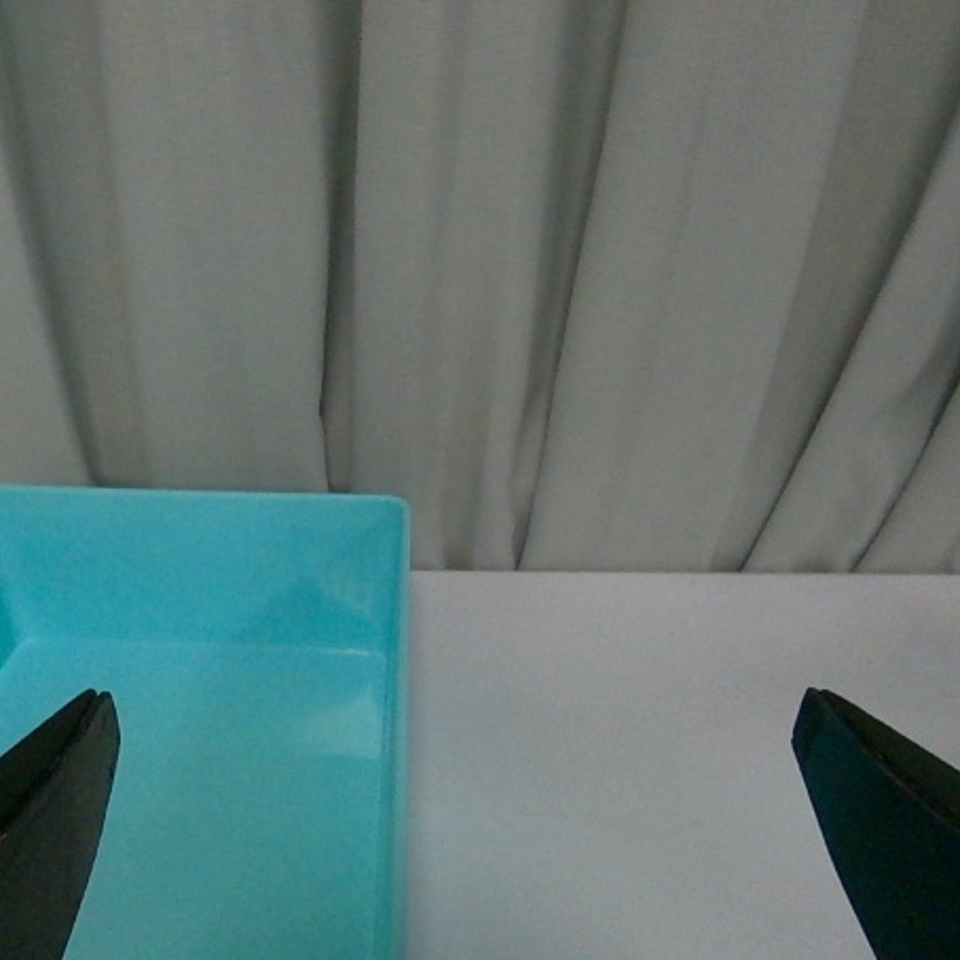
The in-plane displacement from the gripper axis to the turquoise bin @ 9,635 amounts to 21.4 centimetres left and 23.0 centimetres down.
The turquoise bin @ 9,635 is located 44.1 centimetres from the end effector's fingertips.
